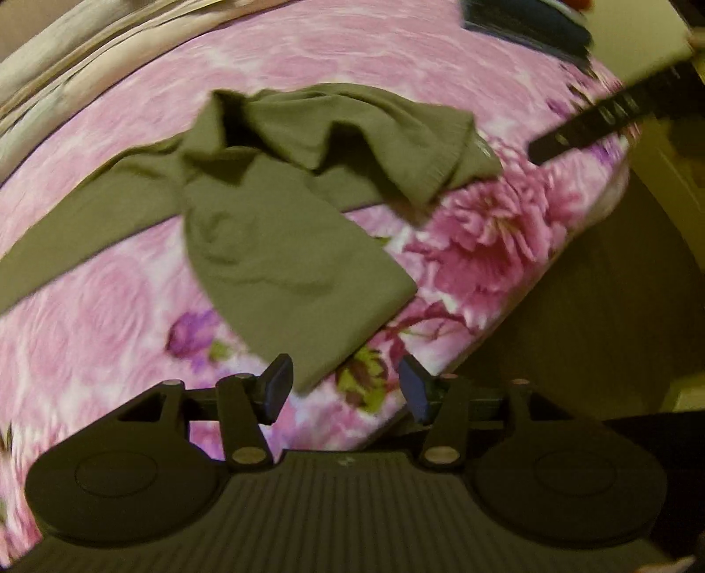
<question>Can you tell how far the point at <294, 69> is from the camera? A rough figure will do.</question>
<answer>0.43 m.</answer>
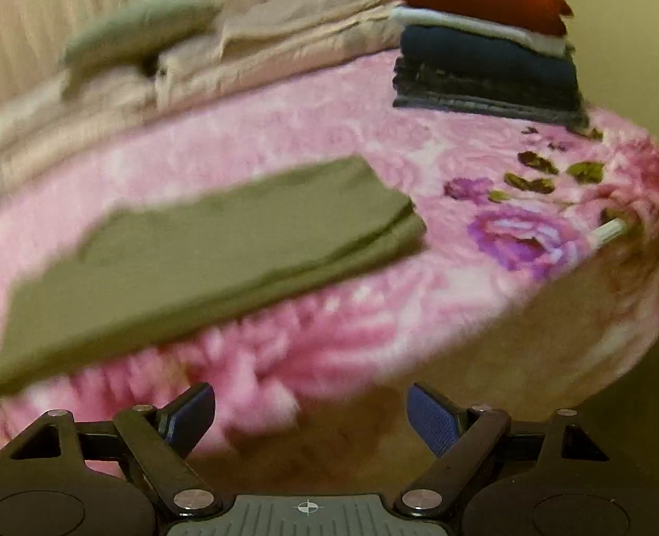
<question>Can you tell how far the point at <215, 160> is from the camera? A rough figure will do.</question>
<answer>0.53 m.</answer>
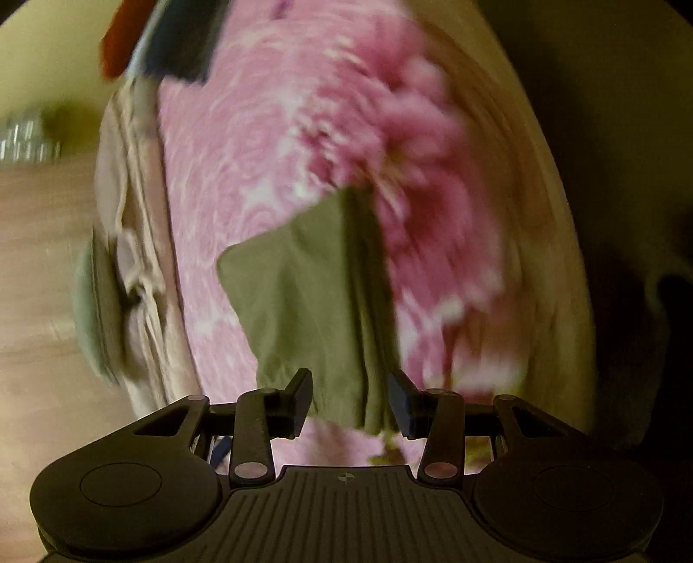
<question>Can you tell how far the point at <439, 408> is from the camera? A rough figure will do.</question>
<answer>0.08 m.</answer>
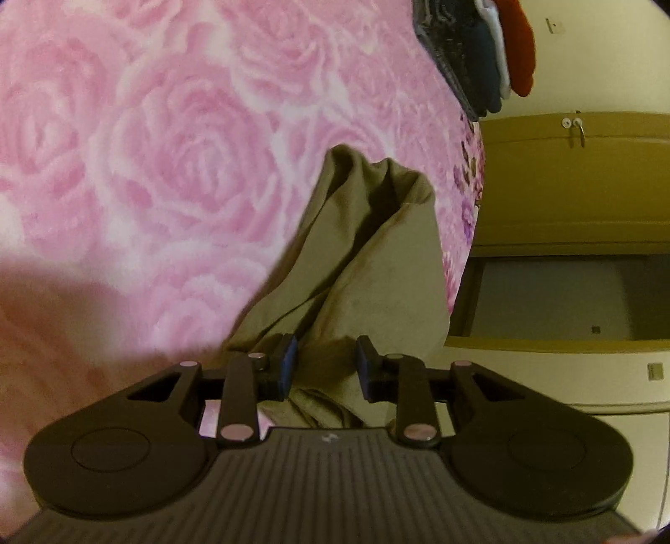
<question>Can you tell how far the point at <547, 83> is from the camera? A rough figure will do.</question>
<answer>1.05 m.</answer>
